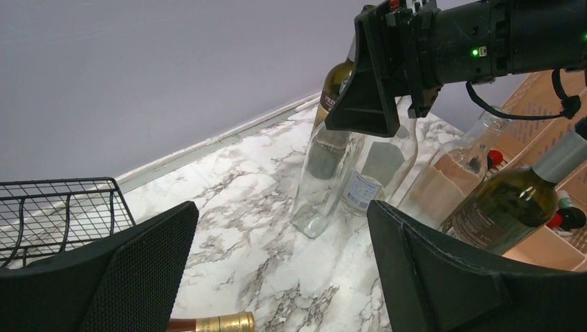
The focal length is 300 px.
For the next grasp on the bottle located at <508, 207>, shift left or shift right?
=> right
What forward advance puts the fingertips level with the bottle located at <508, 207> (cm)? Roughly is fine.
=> 9 centimetres
